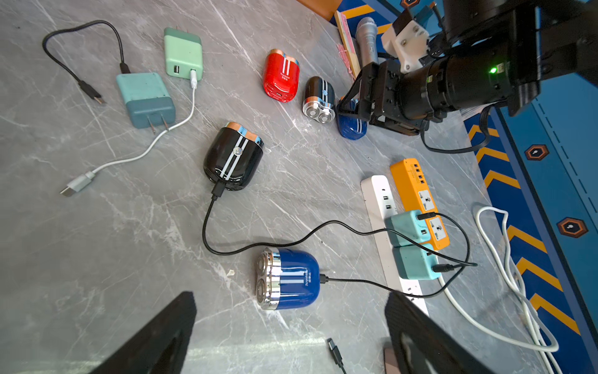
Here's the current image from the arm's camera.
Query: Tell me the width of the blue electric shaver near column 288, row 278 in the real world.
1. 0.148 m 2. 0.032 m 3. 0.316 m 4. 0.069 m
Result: 4
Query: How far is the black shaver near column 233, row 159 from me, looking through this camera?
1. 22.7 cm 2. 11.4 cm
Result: 1
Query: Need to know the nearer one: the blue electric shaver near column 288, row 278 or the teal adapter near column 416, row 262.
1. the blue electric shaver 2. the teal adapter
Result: 1
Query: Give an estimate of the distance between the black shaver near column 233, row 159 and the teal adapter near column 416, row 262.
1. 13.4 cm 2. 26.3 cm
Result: 2
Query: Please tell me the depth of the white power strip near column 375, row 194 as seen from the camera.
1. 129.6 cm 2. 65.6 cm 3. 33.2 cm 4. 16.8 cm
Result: 3
